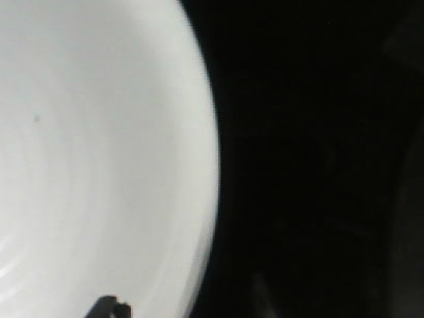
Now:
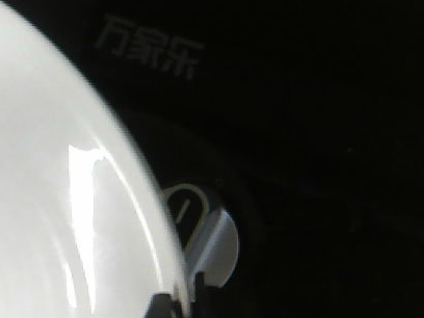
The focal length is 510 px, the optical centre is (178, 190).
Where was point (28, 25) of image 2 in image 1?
out of view
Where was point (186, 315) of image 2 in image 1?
on the gripper
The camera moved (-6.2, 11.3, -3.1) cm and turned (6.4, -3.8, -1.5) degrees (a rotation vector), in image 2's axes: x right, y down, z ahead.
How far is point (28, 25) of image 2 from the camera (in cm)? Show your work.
Same point in image 1: out of view, so can't triangulate
Depth ≈ 12.2 cm
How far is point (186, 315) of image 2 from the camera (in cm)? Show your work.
Same point in image 1: it moves with the camera, so can't triangulate
Depth ≈ 10.0 cm
